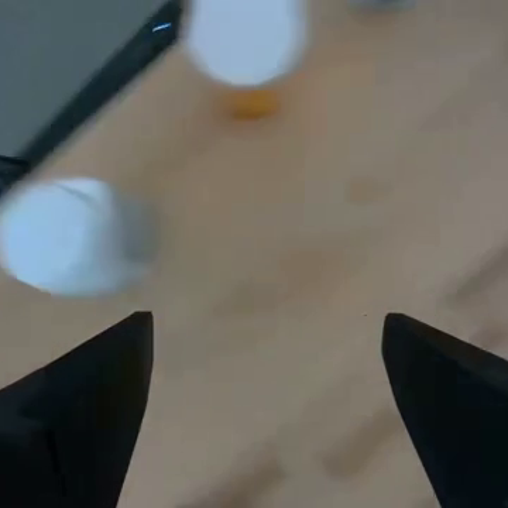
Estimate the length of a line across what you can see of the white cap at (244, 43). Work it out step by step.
Actual size ≈ 4.6 cm
Opposite edges: (186, 43), (305, 43)
Size in pixels = 305 - 186 = 119 px
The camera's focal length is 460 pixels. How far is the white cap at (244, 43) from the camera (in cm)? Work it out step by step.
Distance = focal length · actual size / size in pixels = 460 · 4.6 / 119 = 17.8 cm
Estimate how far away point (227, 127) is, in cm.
24.4
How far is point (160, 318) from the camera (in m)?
0.25
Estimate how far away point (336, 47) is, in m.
0.24
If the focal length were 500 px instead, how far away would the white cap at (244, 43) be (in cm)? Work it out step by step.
Distance = focal length · actual size / size in pixels = 500 · 4.6 / 119 = 19.3 cm
